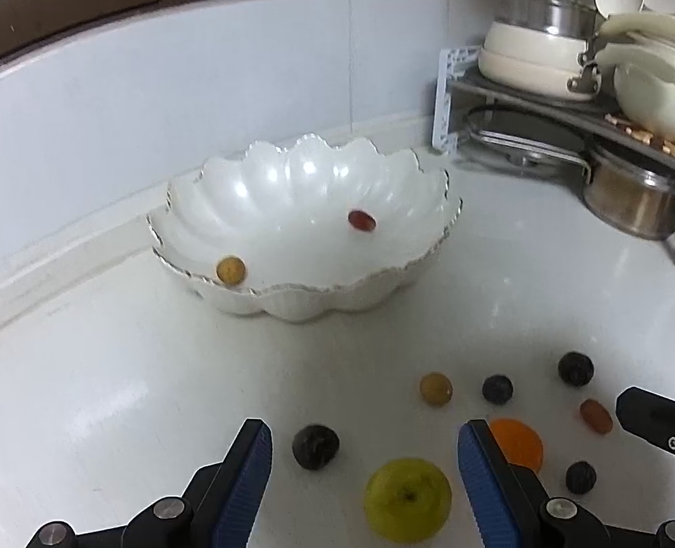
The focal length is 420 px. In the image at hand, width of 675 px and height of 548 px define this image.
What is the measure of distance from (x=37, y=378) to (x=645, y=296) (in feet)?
2.000

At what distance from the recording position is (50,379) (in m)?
0.305

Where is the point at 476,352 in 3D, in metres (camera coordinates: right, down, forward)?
(0.109, 0.061, 0.315)

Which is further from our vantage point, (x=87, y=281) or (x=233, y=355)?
(x=87, y=281)

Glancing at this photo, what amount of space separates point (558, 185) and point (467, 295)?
0.319 meters

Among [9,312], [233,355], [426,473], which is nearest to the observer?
[426,473]

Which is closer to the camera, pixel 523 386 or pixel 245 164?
pixel 523 386

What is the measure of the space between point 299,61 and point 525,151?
0.310 m

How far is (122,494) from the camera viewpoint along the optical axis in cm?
22.7

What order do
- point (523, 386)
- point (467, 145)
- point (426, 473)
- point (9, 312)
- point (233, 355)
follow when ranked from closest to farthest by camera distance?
point (426, 473), point (523, 386), point (233, 355), point (9, 312), point (467, 145)

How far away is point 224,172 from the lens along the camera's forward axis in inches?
18.12

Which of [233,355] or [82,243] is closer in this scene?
[233,355]

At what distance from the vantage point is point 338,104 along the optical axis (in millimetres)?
540

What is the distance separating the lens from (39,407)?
0.281 metres

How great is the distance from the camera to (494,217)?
0.476 meters

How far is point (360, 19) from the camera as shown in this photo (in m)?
0.483

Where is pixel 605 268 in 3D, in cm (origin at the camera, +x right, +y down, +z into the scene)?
(29.3, -1.3, 39.7)

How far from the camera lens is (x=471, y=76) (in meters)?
0.526

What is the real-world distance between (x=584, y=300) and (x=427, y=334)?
0.169 m

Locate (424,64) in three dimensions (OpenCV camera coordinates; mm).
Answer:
(128, -329, 588)

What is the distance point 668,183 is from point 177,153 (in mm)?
574

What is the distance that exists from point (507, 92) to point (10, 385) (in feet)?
2.121

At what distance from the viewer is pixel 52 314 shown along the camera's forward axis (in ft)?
1.225
